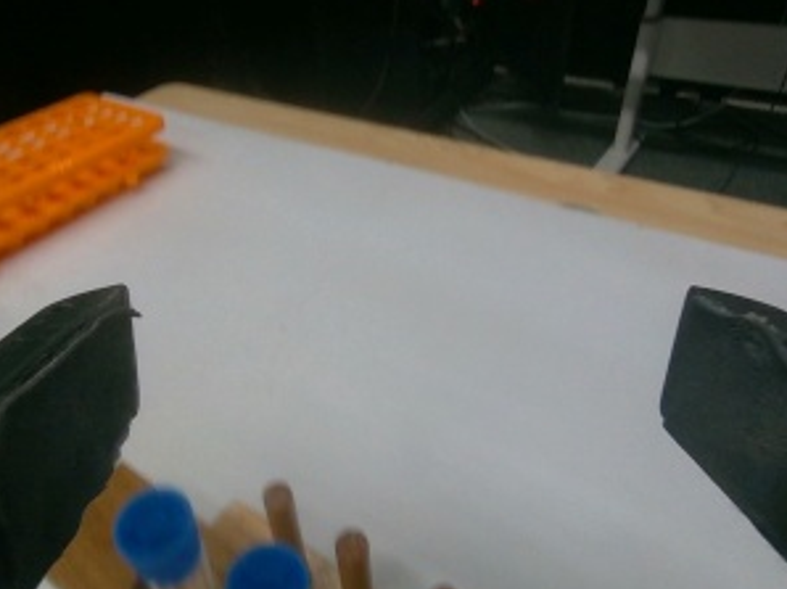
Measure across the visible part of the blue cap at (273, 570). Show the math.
Real size ≈ 1.5 cm
Edges: (231, 570), (307, 570)
Apparent size = 307 - 231 = 76 px
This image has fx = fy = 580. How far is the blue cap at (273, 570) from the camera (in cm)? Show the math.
Depth = focal length * real size / apparent size = 580 * 1.5 / 76 = 11.4 cm
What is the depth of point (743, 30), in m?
1.376
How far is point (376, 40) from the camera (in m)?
1.560
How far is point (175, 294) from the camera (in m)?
0.377
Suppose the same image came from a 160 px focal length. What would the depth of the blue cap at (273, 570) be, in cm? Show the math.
Depth = focal length * real size / apparent size = 160 * 1.5 / 76 = 3.2 cm
